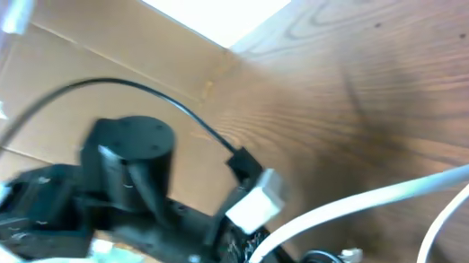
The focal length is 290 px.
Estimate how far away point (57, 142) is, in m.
0.912
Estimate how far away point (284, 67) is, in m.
0.539
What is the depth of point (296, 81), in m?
0.476
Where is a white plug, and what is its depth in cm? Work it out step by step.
Pixel: (256, 209)
Endpoints: (239, 226), (282, 180)
Size in the image = sqrt((282 - 239)**2 + (226 - 180)**2) = 63 px
Actual size ~ 5.0 cm
Depth = focal length * actual size / size in the image = 290 * 5.0 / 63 = 23.0 cm
